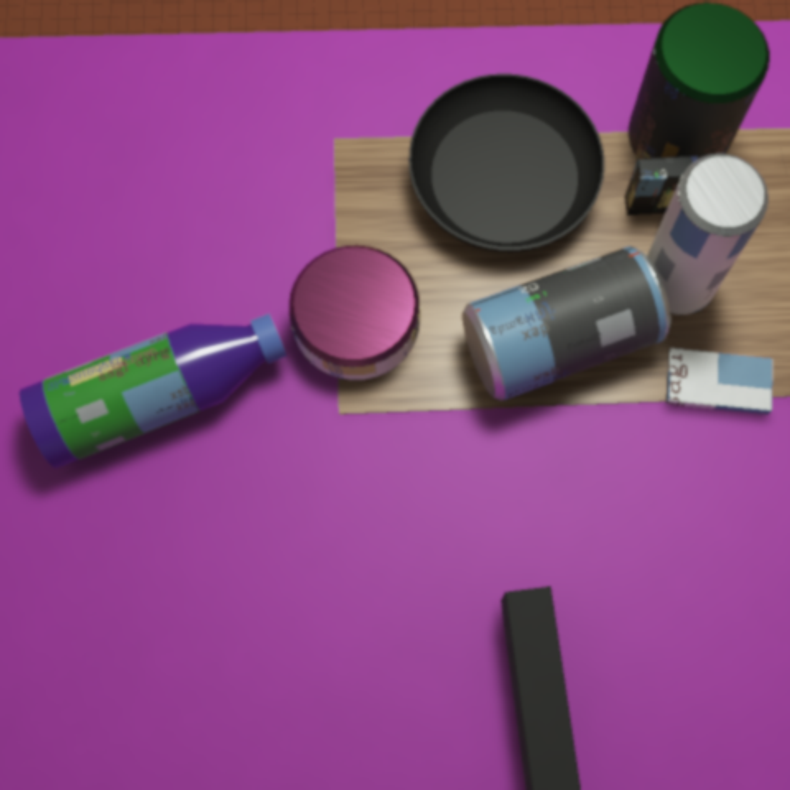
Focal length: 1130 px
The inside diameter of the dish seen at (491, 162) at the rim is 13 cm.
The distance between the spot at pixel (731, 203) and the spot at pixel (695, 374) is 14 cm.
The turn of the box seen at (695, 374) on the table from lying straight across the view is 7 deg.
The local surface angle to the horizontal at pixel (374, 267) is 0 deg.
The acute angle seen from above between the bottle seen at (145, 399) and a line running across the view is 23 deg.
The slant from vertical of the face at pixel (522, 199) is 90 deg.
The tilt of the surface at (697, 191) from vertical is 89 deg.
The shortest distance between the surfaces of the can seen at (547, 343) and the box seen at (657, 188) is 4 cm.
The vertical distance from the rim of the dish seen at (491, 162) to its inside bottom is 2 cm.
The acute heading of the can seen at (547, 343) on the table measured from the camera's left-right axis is 20 deg.
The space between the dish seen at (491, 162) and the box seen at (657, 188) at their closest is 2 cm.
